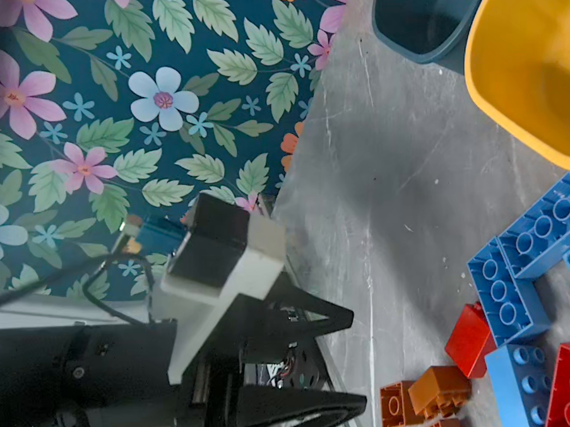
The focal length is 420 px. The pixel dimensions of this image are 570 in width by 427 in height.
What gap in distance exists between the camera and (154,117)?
2.604 ft

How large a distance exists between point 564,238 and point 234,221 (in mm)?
177

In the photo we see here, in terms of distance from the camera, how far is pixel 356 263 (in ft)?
1.535

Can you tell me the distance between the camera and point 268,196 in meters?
0.883

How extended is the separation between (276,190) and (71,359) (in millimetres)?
615

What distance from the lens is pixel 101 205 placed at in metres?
0.849

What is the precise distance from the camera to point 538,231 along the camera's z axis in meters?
0.226

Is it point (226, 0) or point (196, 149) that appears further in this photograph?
point (196, 149)

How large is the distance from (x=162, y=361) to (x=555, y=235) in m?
0.245

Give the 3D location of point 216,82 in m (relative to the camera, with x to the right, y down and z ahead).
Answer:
(-0.097, -0.199, 0.777)

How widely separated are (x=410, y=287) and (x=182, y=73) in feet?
1.787

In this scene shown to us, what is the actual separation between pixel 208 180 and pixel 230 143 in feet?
0.251

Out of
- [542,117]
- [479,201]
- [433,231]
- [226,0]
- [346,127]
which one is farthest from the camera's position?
[226,0]

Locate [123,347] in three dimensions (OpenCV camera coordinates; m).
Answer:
(-0.089, 0.075, 0.290)

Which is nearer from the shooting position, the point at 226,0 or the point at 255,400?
the point at 255,400

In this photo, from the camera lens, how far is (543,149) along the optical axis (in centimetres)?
18.7

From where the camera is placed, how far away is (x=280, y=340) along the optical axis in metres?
0.327

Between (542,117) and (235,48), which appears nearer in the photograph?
(542,117)

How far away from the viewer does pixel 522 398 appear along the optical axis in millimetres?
204

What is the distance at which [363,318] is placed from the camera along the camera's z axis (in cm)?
43.4

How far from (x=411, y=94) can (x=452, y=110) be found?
0.078 metres

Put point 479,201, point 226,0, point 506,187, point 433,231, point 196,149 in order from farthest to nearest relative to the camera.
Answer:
point 196,149, point 226,0, point 433,231, point 479,201, point 506,187

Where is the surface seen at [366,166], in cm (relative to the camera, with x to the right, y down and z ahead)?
(9.7, -5.2, 49.4)
